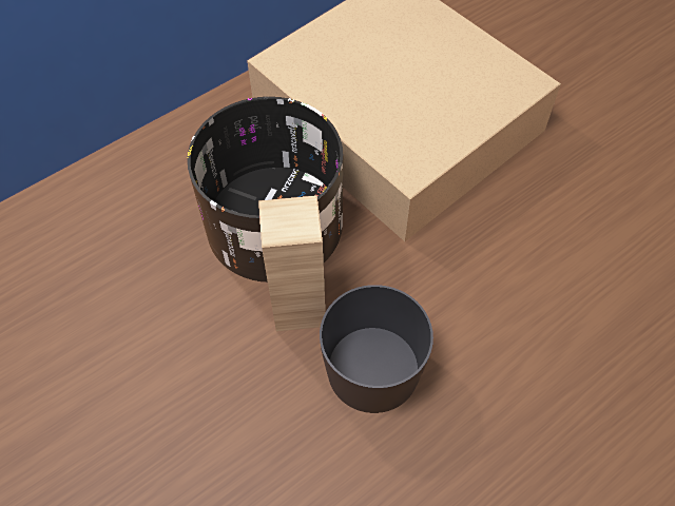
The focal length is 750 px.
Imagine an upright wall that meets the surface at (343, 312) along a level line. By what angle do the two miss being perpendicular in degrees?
86
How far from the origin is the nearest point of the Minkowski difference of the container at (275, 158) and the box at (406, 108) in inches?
0.4
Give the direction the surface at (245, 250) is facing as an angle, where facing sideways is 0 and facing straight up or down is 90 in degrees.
0
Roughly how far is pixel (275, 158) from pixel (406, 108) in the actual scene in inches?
4.5
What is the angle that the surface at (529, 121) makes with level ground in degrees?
90
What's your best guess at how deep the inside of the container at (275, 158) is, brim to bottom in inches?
3.2
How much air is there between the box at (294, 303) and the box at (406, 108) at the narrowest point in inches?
3.0
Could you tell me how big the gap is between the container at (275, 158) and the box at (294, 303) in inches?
0.3
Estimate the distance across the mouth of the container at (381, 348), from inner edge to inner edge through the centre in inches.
2.8
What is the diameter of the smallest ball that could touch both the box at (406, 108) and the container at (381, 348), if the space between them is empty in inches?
2.9
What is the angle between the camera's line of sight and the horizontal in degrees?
58
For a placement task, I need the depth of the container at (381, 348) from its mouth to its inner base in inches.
2.2
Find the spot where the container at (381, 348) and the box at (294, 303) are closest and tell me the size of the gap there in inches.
0.4
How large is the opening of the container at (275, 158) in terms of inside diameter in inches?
4.2
